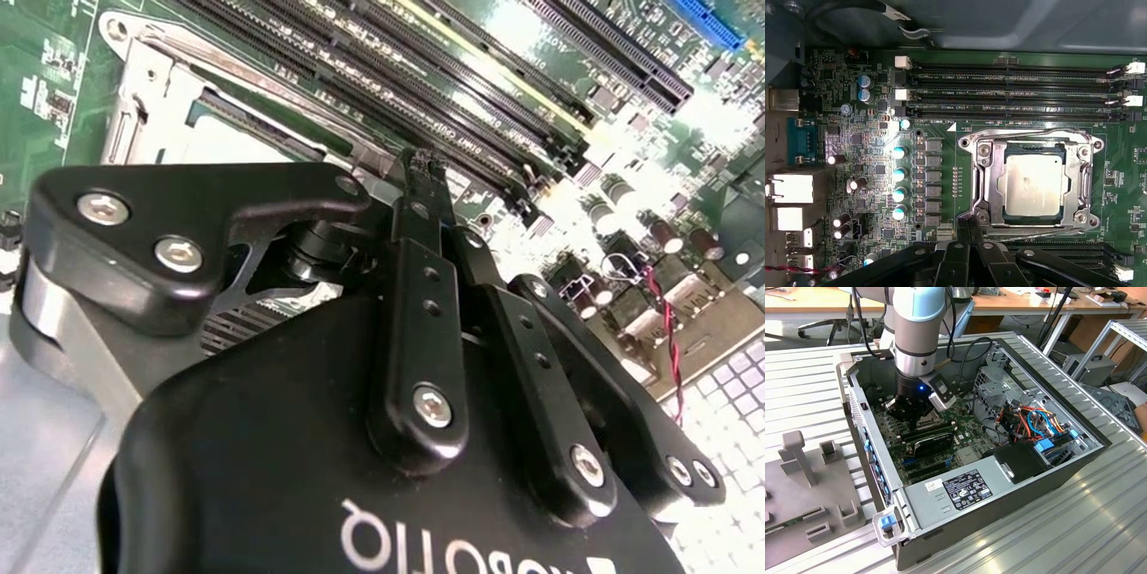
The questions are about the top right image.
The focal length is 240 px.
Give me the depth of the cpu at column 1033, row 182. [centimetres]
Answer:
From the viewpoint of this photo, the cpu at column 1033, row 182 is 16.2 centimetres away.
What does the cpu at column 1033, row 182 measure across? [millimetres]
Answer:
From the image, the width of the cpu at column 1033, row 182 is estimated at 39 millimetres.
